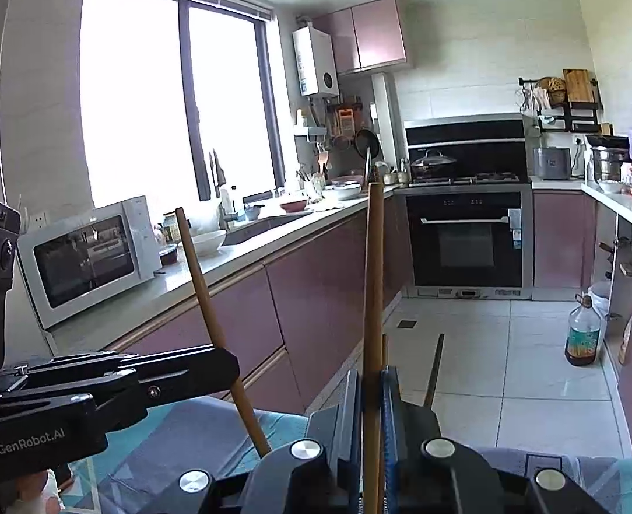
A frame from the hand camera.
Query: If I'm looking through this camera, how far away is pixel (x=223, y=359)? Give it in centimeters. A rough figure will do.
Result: 14 cm
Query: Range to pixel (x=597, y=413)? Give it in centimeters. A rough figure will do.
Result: 99 cm
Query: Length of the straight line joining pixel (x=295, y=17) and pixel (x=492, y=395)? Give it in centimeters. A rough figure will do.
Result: 279 cm
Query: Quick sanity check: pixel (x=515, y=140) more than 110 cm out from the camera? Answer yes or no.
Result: yes
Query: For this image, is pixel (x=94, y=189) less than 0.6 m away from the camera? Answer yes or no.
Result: no
